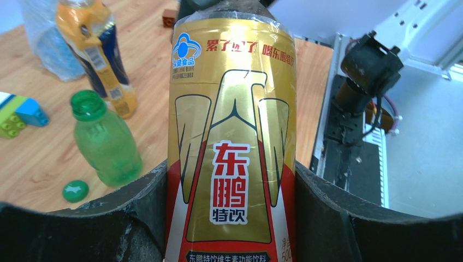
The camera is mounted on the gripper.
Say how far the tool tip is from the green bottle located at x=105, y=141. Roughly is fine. 7 inches
